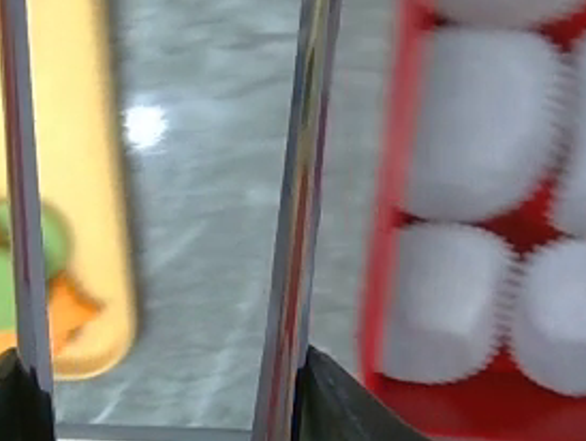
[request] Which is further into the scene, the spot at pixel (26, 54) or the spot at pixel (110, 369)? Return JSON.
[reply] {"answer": "spot at pixel (110, 369)"}
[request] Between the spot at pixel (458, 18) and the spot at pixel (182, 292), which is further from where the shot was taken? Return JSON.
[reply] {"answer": "spot at pixel (182, 292)"}
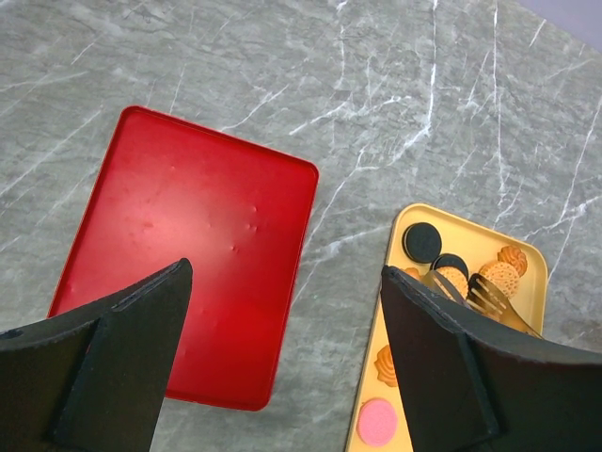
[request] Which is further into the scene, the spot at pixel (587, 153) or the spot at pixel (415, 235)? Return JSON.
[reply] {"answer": "spot at pixel (587, 153)"}
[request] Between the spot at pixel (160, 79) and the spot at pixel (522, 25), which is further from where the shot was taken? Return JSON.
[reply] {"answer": "spot at pixel (522, 25)"}
